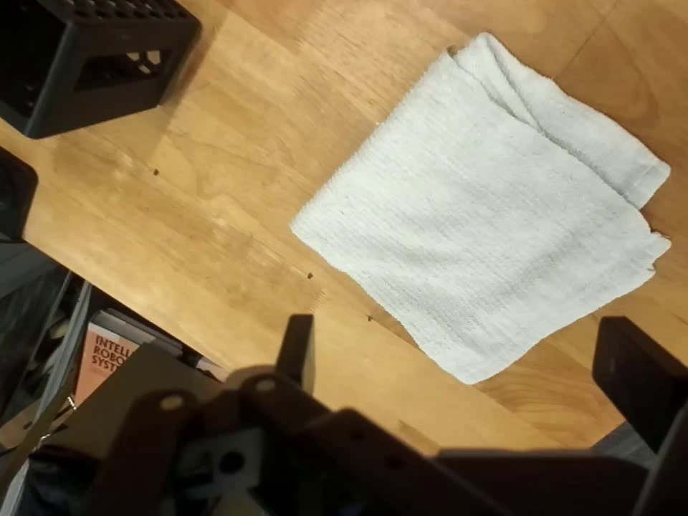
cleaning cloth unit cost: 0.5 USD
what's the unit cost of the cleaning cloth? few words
0.5 USD each

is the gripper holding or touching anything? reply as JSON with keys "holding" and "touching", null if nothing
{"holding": null, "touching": null}

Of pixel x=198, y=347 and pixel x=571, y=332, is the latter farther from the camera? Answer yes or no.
no

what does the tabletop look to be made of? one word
Wood

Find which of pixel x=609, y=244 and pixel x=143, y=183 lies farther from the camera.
pixel x=143, y=183

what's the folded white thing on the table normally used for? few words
wiping or drying things

